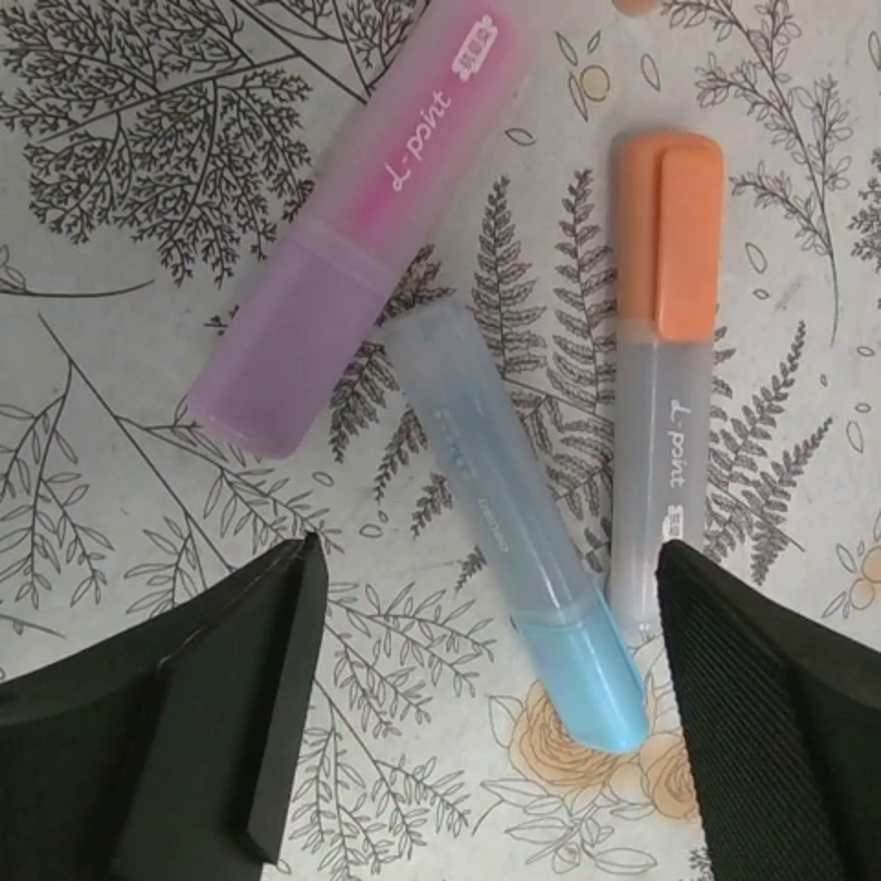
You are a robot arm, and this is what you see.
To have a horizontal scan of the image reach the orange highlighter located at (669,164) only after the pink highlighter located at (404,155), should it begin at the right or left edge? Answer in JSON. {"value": "left"}
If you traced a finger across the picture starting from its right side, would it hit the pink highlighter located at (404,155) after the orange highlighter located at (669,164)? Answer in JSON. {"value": "yes"}
